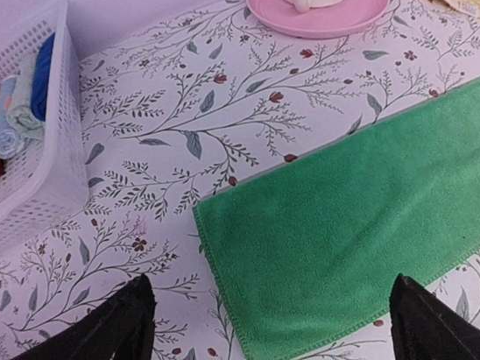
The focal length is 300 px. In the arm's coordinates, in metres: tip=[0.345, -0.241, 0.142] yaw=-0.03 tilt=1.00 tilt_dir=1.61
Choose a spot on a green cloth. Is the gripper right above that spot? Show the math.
Green cloth: pixel (310, 242)
Spot straight below the gripper: (291, 303)
Error right in the image ≈ 0.016 m
Error up in the image ≈ 0.048 m
Image right, in the arm's axes = (cos(yaw), sin(yaw)) = (cos(-0.03), sin(-0.03)) = (1.000, -0.030)
Image up, in the arm's axes = (-sin(yaw), cos(yaw)) = (0.030, 1.000)
Move = error right × image right + error up × image up = 0.016 × (1.000, -0.030) + 0.048 × (0.030, 1.000) = (0.017, 0.048) m
Goal = tip + move = (0.345, -0.241) + (0.017, 0.048) = (0.362, -0.193) m
Length of the move = √(0.017² + 0.048²) = 0.051 m
Lined up (within 0.02 m)? 0.051 ≥ 0.02, so no
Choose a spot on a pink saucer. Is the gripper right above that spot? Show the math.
Pink saucer: pixel (342, 18)
Spot straight below the gripper: (291, 303)
Error right in the image ≈ 0.080 m
Error up in the image ≈ 0.326 m
Image right, in the arm's axes = (cos(yaw), sin(yaw)) = (cos(-0.03), sin(-0.03)) = (1.000, -0.030)
Image up, in the arm's axes = (-sin(yaw), cos(yaw)) = (0.030, 1.000)
Move = error right × image right + error up × image up = 0.080 × (1.000, -0.030) + 0.326 × (0.030, 1.000) = (0.090, 0.324) m
Goal = tip + move = (0.345, -0.241) + (0.090, 0.324) = (0.435, 0.083) m
Length of the move = √(0.090² + 0.324²) = 0.336 m
Lined up (within 0.02 m)? 0.336 ≥ 0.02, so no
